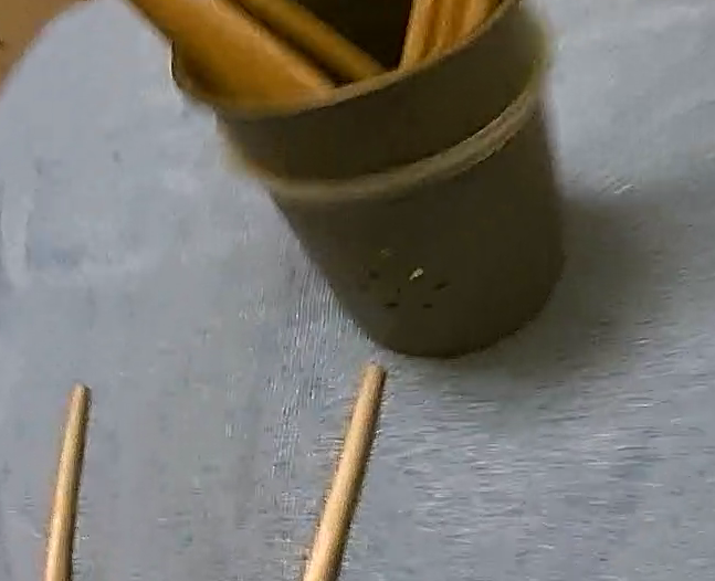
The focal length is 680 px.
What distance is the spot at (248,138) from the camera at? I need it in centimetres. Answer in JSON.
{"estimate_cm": 14.0}

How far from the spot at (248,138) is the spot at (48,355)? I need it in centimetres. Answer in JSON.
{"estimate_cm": 17.3}

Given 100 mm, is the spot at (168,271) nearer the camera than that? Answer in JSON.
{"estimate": false}

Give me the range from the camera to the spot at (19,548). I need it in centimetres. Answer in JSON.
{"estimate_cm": 21.2}

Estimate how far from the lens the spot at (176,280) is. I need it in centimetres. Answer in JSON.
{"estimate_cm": 25.8}

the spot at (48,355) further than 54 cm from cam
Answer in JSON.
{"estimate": false}

